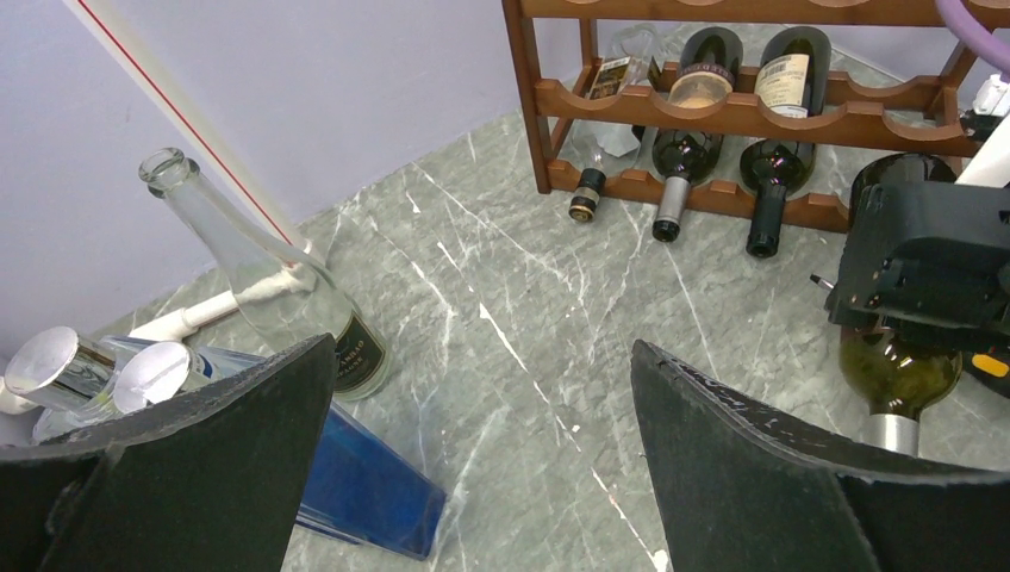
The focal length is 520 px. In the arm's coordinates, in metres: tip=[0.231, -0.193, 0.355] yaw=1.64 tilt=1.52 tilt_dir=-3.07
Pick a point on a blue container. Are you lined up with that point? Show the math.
Blue container: at (373, 503)
Spot straight below the gripper: (564, 555)
Error right in the image ≈ -0.114 m
Error up in the image ≈ 0.010 m
Image right, in the arm's axes = (cos(yaw), sin(yaw)) = (cos(1.64), sin(1.64)) = (-0.069, 0.998)
Image up, in the arm's axes = (-sin(yaw), cos(yaw)) = (-0.998, -0.069)
Move = error right * image right + error up * image up = -0.114 * (-0.069, 0.998) + 0.010 * (-0.998, -0.069) = (-0.002, -0.114) m
Target = tip + move = (0.231, -0.193) + (-0.002, -0.114) = (0.229, -0.307) m
Distance to move = sqrt((-0.002)^2 + (-0.114)^2) = 0.114 m
Lined up (within 0.02 m)? 0.114 >= 0.02, so no
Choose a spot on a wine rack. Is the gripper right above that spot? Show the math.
Wine rack: at (853, 125)
Spot straight below the gripper: (564, 555)
Error right in the image ≈ 0.276 m
Error up in the image ≈ 0.299 m
Image right, in the arm's axes = (cos(yaw), sin(yaw)) = (cos(1.64), sin(1.64)) = (-0.069, 0.998)
Image up, in the arm's axes = (-sin(yaw), cos(yaw)) = (-0.998, -0.069)
Move = error right * image right + error up * image up = 0.276 * (-0.069, 0.998) + 0.299 * (-0.998, -0.069) = (-0.317, 0.255) m
Target = tip + move = (0.231, -0.193) + (-0.317, 0.255) = (-0.086, 0.062) m
Distance to move = sqrt((-0.317)^2 + 0.255^2) = 0.407 m
Lined up (within 0.02 m)? 0.407 >= 0.02, so no
